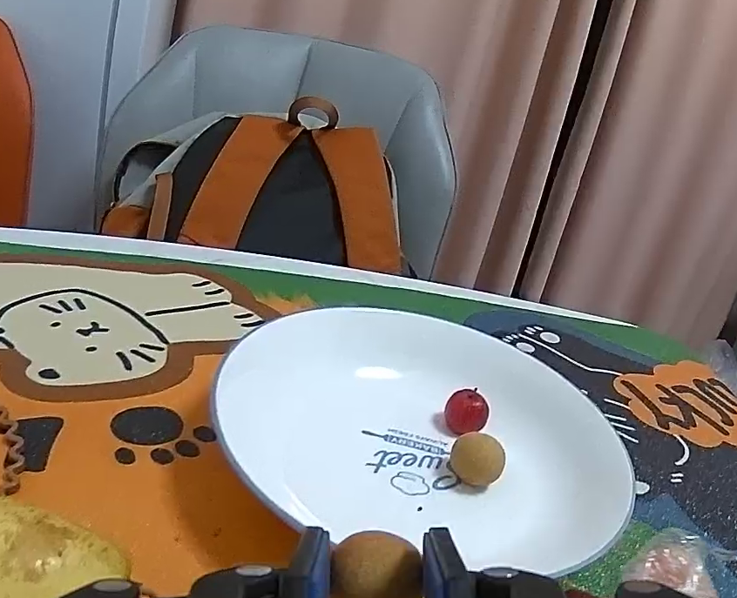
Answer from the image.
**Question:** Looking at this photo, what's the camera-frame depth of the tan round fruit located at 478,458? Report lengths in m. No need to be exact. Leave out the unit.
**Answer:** 0.31

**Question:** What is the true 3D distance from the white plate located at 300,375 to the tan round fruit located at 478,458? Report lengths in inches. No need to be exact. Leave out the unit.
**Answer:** 4

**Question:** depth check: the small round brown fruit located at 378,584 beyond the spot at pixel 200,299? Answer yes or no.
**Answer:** no

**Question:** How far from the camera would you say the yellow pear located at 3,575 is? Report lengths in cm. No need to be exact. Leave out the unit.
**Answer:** 15

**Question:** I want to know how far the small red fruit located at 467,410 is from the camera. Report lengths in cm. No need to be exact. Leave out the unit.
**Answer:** 35

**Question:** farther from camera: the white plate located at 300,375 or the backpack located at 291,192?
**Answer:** backpack

